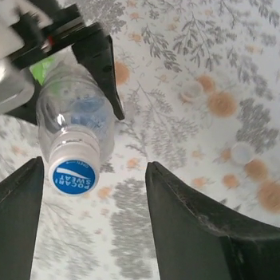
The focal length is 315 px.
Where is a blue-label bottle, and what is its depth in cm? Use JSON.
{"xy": [77, 117], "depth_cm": 20.6}
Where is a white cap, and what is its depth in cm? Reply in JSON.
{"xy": [73, 175], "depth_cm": 17.8}
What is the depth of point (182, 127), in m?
0.466
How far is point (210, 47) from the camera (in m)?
0.511
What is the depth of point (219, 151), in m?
0.446
